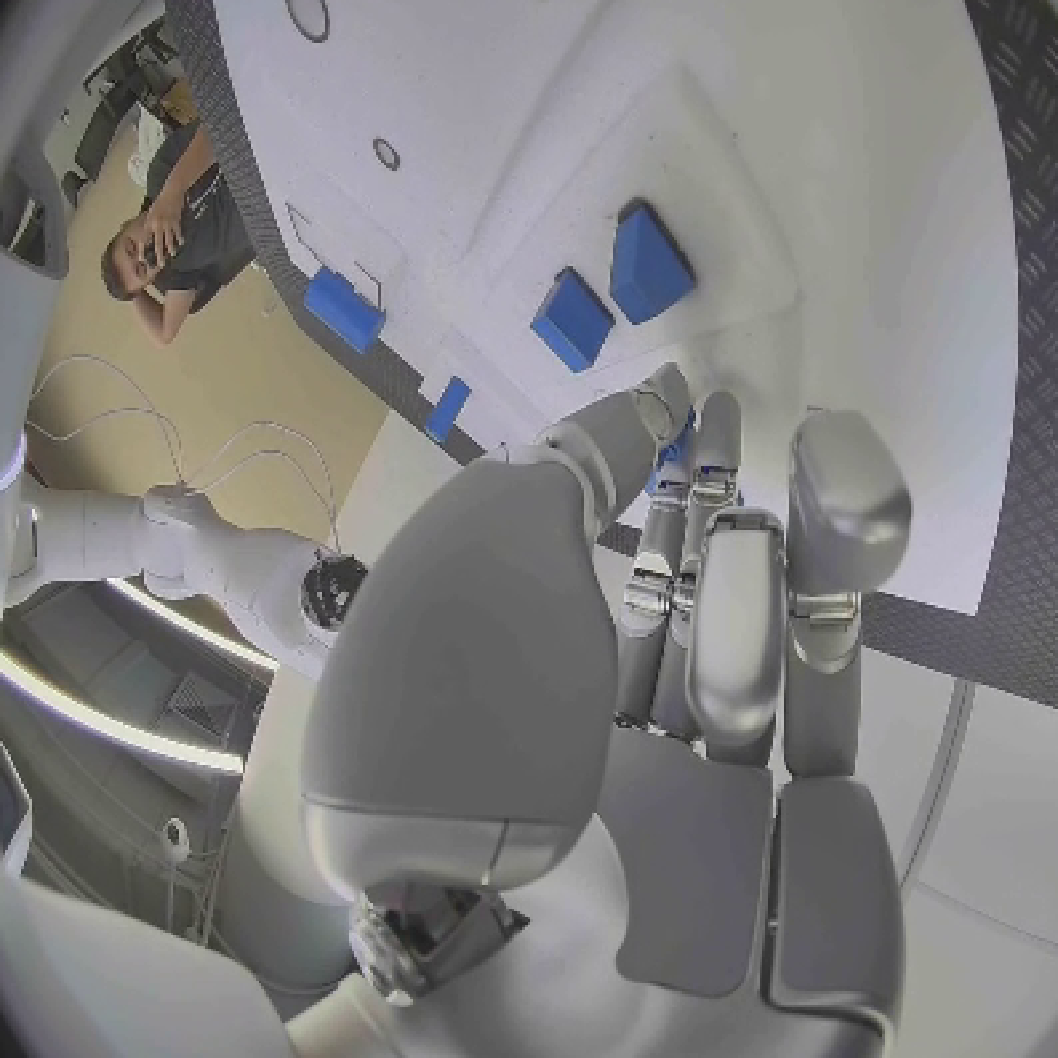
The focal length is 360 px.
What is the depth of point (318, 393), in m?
1.301
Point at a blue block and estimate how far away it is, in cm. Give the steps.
Location: (574, 321)
Opposite edges: (547, 294), (602, 348)
Size in the image = √((602 - 547)² + (348 - 294)²) = 77 px
True size ≈ 2.2 cm
Depth = focal length × true size / size in the image = 360 × 2.2 / 77 = 10.3 cm
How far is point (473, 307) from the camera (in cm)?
16.5
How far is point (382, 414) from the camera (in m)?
1.473
